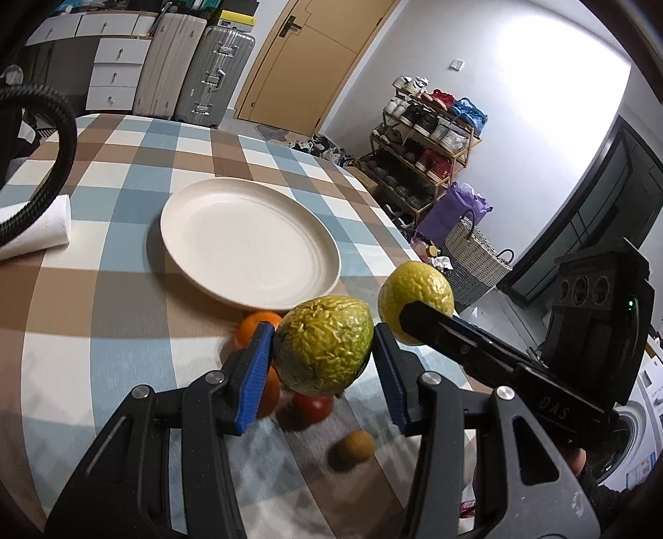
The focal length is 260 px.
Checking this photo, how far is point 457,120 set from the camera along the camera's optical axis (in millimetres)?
1253

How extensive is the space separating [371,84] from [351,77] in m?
0.264

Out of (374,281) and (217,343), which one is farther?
(374,281)

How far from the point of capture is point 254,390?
8.3 cm

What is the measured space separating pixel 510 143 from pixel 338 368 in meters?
1.850

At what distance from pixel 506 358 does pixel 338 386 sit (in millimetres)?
82

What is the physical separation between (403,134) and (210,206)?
1.765 metres

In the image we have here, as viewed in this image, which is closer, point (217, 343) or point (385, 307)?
point (385, 307)

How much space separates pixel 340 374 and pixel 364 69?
9.287 ft

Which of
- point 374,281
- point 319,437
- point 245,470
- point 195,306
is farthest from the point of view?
point 374,281

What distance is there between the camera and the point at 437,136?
1.370 meters

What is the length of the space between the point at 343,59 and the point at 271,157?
2.286 m

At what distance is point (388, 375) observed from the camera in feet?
0.305

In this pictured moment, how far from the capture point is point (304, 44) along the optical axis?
5.281 ft

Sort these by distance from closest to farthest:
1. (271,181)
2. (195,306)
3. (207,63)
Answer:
(195,306)
(271,181)
(207,63)

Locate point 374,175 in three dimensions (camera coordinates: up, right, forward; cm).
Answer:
(66.5, 30.8, 173.0)

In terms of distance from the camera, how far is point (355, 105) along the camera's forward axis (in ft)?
7.135

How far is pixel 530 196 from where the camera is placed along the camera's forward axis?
1.220 metres

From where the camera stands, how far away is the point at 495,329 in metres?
1.597

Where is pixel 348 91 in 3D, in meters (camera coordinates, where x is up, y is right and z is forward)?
(1.828, 0.192, 2.207)

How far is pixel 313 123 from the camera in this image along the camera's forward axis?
7.853ft

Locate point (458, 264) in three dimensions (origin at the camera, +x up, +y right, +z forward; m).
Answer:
(0.021, 0.579, 1.083)

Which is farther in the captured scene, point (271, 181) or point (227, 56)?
point (227, 56)
